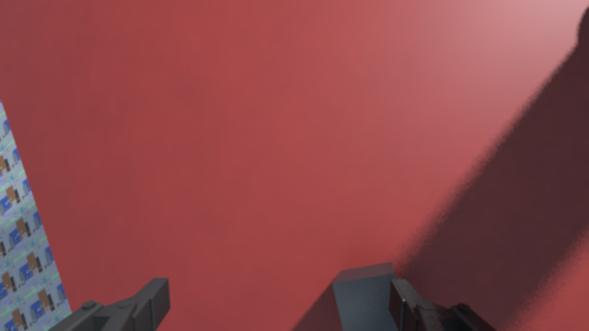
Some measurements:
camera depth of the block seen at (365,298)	0.19 meters
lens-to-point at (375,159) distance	0.24 meters
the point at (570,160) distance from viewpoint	0.20 meters
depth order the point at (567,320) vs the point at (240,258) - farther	the point at (240,258)
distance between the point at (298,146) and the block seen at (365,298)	0.13 meters
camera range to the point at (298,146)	0.26 meters
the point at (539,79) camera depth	0.21 meters
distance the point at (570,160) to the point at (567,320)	0.10 meters
